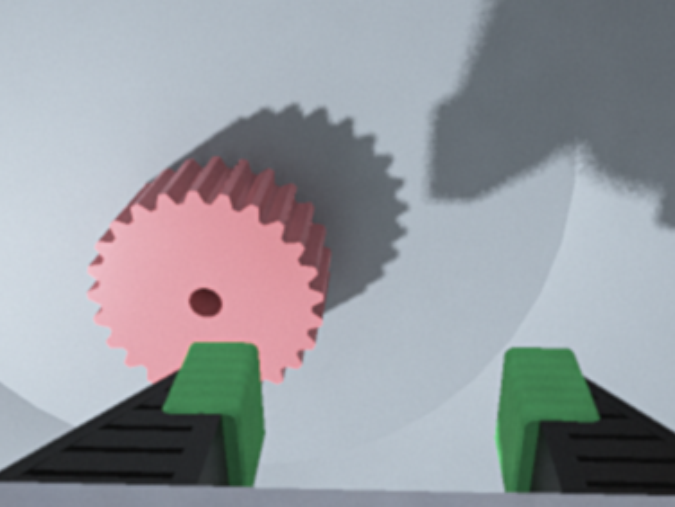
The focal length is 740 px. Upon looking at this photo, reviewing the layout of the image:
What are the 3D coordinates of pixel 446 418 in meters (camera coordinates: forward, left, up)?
(0.181, -0.027, -0.041)

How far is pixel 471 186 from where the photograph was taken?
0.513 feet

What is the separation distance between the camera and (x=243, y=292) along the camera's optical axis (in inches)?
5.76

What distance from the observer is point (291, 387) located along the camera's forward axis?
0.18 metres

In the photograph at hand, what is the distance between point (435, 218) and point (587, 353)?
4.8cm

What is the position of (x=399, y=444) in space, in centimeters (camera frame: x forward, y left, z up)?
(18.5, -1.6, -4.9)

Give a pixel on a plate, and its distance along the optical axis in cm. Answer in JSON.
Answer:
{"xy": [388, 65], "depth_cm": 14.7}

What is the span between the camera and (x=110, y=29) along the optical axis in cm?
14.8

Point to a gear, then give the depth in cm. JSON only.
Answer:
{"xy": [219, 257], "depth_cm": 14.4}

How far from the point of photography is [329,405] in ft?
0.60

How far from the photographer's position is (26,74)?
153mm

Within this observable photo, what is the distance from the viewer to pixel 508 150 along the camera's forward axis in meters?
0.15

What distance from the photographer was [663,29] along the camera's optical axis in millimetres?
136
